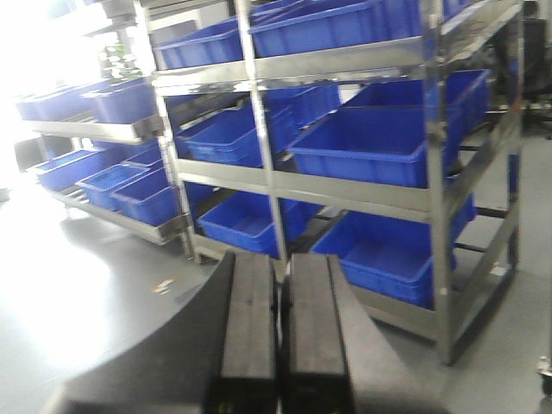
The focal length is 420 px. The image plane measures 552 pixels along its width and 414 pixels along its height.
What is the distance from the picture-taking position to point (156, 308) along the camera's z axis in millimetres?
1851

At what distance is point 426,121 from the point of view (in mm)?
1129

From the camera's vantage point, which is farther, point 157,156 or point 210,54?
point 157,156

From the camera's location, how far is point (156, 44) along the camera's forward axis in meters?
1.859

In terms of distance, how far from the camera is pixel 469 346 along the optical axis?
143.7 centimetres

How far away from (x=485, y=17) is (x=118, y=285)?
73.77 inches

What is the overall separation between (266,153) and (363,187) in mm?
429

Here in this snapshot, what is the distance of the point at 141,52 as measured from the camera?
1.791 metres

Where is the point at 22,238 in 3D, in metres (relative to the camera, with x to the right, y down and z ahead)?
(-1.651, 0.352, 2.898)

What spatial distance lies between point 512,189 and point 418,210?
0.713m

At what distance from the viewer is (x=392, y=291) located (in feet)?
4.556

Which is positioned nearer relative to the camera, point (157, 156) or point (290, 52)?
point (290, 52)

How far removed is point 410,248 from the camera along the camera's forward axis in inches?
65.79

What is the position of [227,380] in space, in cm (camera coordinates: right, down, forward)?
(-0.6, 3.1, 6.8)

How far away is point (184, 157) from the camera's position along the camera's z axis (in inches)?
80.97

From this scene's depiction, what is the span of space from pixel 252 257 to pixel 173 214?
2220 millimetres

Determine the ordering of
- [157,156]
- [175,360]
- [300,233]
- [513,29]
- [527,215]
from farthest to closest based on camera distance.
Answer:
[157,156], [527,215], [300,233], [513,29], [175,360]

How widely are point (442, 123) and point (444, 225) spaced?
28.5 cm

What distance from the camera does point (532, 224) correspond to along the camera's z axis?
2130 mm

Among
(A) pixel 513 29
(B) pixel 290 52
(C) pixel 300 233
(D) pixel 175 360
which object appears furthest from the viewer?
(C) pixel 300 233

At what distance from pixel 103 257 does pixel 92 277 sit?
0.244 metres

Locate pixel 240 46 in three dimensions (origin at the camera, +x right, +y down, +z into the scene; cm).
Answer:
(-9.7, -50.4, 153.5)
